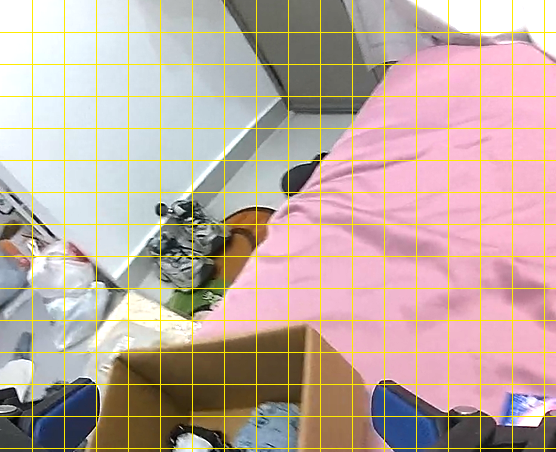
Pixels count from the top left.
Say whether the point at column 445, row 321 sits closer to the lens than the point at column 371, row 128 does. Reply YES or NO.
YES
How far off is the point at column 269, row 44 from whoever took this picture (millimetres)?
about 1421mm
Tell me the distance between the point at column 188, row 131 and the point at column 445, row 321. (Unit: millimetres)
about 1192mm
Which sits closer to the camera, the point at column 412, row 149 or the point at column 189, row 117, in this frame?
the point at column 412, row 149
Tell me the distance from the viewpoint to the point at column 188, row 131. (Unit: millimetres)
about 1347mm
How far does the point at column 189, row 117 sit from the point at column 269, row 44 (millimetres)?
about 381mm
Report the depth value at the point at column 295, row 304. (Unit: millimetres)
about 355mm
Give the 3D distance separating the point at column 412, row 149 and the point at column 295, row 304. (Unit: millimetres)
about 192mm
